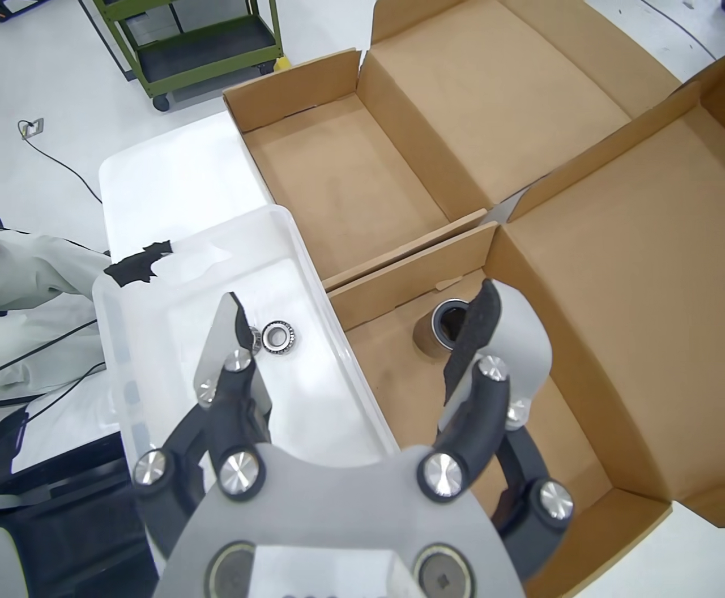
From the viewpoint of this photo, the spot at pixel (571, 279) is 24.7 cm away.
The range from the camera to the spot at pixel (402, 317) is 32.1 cm.
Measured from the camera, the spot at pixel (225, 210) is 37.4 cm away.
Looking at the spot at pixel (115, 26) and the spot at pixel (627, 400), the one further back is the spot at pixel (115, 26).
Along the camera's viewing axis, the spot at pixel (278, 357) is 31.2 cm out.
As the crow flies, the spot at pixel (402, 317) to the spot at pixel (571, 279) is 17.4 cm.
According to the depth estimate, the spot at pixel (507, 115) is 31.1 cm from the camera.
